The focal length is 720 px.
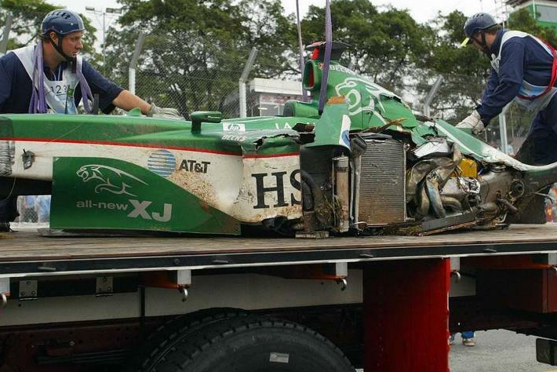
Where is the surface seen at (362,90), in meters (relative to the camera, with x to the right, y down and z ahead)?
(0.58, -0.66, 4.96)

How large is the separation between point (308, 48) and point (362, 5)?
34231 mm

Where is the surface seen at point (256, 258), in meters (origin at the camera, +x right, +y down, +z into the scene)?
(-0.08, 0.27, 2.73)

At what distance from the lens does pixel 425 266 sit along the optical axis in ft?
10.7

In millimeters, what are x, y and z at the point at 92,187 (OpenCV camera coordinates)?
(-951, 6, 3680)

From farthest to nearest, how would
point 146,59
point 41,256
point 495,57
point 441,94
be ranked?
point 441,94, point 146,59, point 495,57, point 41,256

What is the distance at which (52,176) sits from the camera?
3.66 m

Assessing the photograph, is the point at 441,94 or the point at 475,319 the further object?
the point at 441,94

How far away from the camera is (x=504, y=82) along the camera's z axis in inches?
218

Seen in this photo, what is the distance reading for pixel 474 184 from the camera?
4.73 meters

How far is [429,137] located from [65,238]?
2453mm

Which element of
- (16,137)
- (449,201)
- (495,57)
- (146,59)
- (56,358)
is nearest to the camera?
(56,358)

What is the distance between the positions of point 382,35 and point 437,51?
13.7 feet

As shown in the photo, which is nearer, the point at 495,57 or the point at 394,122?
the point at 394,122

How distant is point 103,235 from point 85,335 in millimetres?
912

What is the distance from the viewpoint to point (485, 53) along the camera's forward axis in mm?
6090

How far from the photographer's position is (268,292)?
11.1 feet

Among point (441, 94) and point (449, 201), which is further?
point (441, 94)

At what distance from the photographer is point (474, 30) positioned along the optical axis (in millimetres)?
5786

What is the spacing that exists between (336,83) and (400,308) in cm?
201

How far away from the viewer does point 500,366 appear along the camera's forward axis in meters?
6.51

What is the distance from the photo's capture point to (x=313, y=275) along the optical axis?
3.05 m

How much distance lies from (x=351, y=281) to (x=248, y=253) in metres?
1.08
